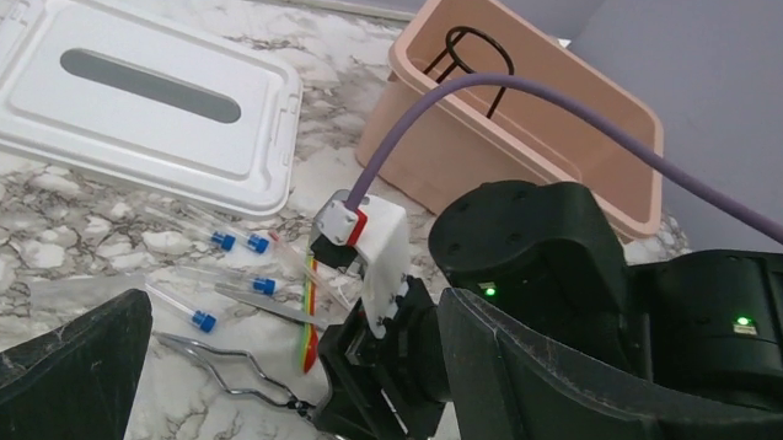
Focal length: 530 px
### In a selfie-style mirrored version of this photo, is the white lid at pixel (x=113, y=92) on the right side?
yes

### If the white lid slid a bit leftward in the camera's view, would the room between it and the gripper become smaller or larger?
larger

